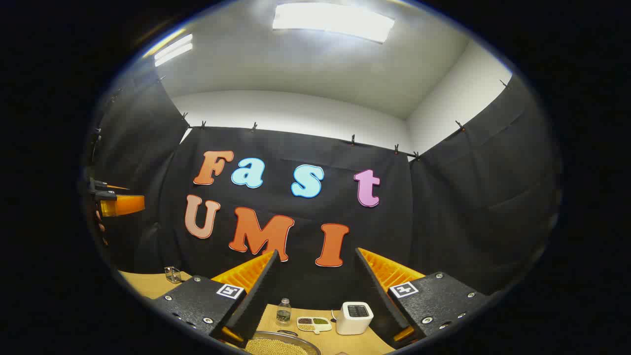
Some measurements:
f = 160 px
**Question:** The spot at (x=352, y=226) is how far from the spot at (x=351, y=199), in centimeters? Reply in plain English.
**Answer:** The vector from the spot at (x=351, y=199) to the spot at (x=352, y=226) has a length of 15.9 centimetres.

**Question:** When you look at this picture and think about how far things are from the camera, which would you say is nearer, the spot at (x=302, y=205) or the spot at (x=279, y=88)? Reply in plain English.
**Answer:** Comparing the spot at (x=302, y=205) and the spot at (x=279, y=88), the smaller distance from the camera belongs to the spot at (x=302, y=205).

**Question:** how far is the spot at (x=192, y=242) from the spot at (x=314, y=191) in real life
(Unit: centimeters) Reply in plain English.
**Answer:** The vector from the spot at (x=314, y=191) to the spot at (x=192, y=242) has a length of 81.3 centimetres.

